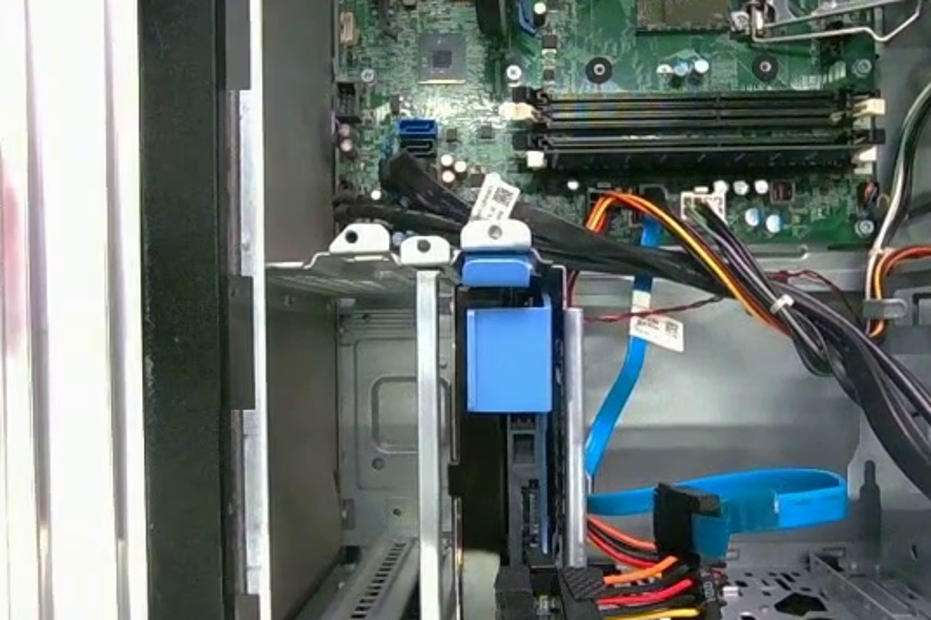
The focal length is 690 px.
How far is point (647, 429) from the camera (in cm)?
33.0
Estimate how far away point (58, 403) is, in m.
0.339
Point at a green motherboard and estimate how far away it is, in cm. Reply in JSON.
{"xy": [612, 39], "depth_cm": 31.3}
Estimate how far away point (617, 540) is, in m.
0.230
